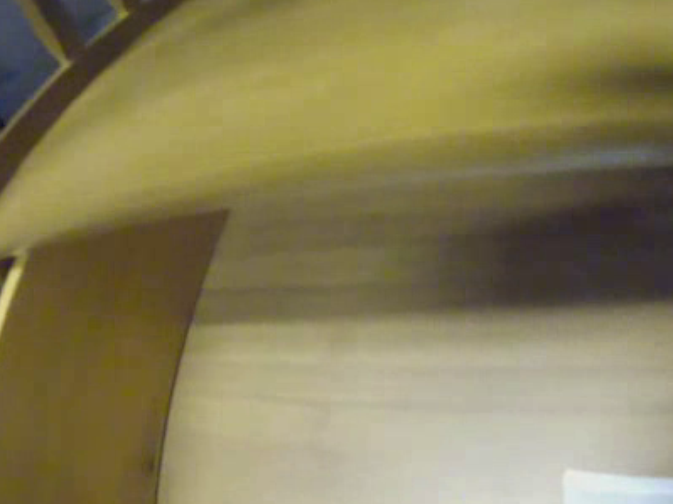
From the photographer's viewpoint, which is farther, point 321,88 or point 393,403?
point 393,403

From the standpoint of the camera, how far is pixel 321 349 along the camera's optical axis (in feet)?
0.77

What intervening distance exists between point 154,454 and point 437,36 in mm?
234

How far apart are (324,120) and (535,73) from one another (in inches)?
1.91

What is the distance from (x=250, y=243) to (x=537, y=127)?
8.26 inches

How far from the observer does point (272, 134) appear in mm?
134

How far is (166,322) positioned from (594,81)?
0.23m

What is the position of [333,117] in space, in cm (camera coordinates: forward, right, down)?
(12.7, -0.3, -3.5)

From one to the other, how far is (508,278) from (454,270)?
2.4 cm

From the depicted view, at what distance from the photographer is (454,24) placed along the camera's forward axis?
136 millimetres

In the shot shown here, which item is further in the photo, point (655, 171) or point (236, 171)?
point (655, 171)

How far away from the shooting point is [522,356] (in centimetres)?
18.9

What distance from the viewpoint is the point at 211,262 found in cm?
29.7

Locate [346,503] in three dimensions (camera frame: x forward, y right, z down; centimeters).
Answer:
(19.1, -0.4, 10.5)

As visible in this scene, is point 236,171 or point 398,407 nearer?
point 236,171

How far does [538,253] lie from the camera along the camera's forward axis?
20.9 cm

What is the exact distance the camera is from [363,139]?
0.12 meters

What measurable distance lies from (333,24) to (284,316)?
144 millimetres

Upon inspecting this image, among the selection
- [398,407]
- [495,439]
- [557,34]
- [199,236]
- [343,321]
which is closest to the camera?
[557,34]

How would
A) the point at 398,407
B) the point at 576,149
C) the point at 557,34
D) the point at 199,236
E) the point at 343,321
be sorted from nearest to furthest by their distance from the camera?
the point at 576,149 < the point at 557,34 < the point at 398,407 < the point at 343,321 < the point at 199,236

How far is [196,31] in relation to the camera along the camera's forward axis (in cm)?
23.1

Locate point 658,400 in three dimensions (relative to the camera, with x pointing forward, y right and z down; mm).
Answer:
(155, 105, 58)

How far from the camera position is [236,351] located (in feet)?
0.84
